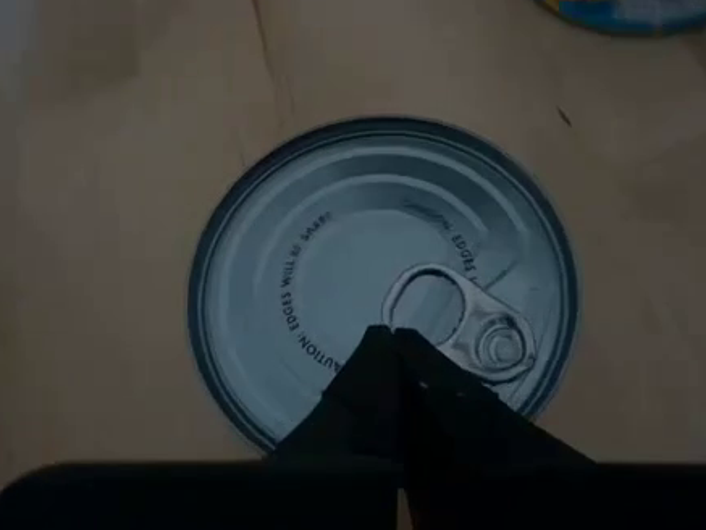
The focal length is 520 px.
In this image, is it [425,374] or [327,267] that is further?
[327,267]

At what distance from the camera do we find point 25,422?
0.437ft

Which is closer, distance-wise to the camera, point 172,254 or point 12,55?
point 172,254

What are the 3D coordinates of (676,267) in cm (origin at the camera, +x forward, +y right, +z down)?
(13.0, 8.1, 0.1)

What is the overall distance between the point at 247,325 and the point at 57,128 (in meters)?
0.096

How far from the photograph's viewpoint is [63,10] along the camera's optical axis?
0.183 m

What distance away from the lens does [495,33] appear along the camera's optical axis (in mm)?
160

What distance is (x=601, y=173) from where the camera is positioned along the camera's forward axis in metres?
0.141

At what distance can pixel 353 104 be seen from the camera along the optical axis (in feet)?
0.514

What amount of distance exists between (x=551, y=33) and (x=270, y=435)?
0.140 metres

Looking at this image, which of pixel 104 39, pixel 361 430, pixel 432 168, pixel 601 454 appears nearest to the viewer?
pixel 361 430

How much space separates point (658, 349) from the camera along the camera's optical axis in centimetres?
12.3

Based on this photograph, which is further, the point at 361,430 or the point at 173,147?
the point at 173,147

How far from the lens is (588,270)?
0.132 m

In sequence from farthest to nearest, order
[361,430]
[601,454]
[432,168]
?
[432,168] > [601,454] > [361,430]

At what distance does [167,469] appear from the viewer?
0.035 metres

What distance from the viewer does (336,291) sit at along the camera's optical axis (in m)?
0.132

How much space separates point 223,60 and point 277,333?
0.304ft

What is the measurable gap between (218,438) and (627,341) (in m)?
0.101

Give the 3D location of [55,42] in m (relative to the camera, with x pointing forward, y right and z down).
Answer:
(0.178, -0.102, -0.076)

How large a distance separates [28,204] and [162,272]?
0.052m

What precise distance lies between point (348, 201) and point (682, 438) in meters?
0.096

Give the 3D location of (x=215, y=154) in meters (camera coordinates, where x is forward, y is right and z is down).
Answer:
(0.155, -0.041, -0.033)
